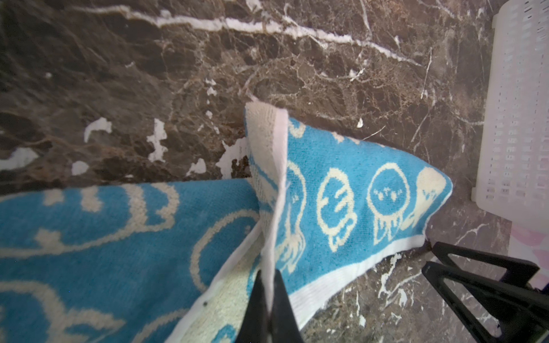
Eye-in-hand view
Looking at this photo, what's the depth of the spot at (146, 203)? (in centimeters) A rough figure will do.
9cm

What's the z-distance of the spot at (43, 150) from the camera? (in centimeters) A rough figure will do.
8cm

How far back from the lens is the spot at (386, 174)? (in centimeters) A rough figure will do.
15cm

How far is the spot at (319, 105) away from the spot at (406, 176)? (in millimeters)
93mm

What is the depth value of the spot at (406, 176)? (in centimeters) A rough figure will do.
16cm

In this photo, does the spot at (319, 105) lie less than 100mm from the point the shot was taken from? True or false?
False

